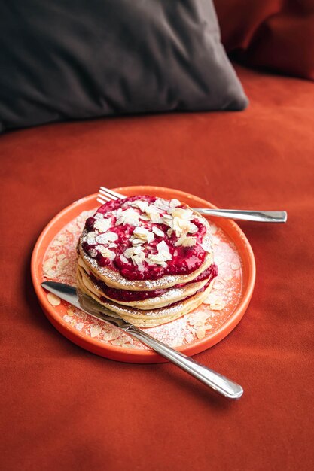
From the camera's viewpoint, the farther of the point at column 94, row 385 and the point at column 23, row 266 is the point at column 23, row 266.
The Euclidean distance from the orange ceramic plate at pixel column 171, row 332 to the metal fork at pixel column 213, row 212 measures 0.16 m.
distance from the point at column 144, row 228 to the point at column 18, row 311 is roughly 0.15 m
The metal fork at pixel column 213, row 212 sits 0.78 m from the camera.
